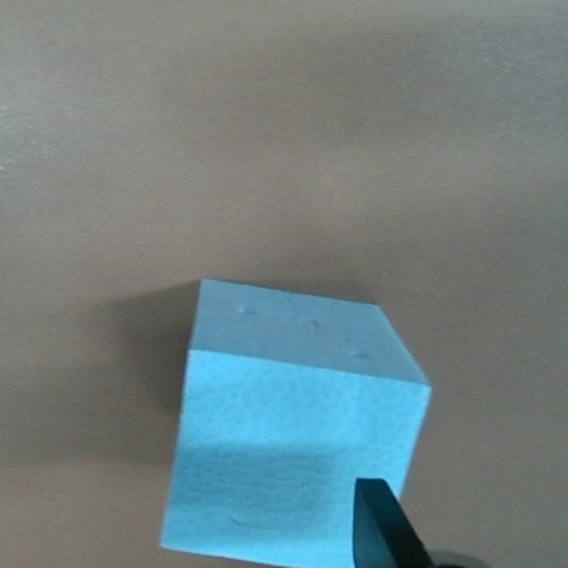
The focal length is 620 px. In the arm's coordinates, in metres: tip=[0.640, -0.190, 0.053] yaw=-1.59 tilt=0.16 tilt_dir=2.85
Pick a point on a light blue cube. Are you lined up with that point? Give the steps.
Light blue cube: pixel (293, 431)
Where the gripper would land: (171, 513)
Gap right in the image ≈ 0.032 m
Gap up in the image ≈ 0.026 m
Image right, in the arm's axes = (cos(yaw), sin(yaw)) = (cos(-1.59), sin(-1.59)) = (-0.019, -1.000)
Image up, in the arm's axes = (-sin(yaw), cos(yaw)) = (1.000, -0.019)
Move = gap right · image right + gap up · image up = 0.032 · (-0.019, -1.000) + 0.026 · (1.000, -0.019) = (0.025, -0.032) m
Target = tip + move = (0.640, -0.190) + (0.025, -0.032) = (0.665, -0.222) m
Distance to move = √(0.025² + (-0.032)²) = 0.041 m
Lined up (within 0.02 m)? 0.041 ≥ 0.02, so no
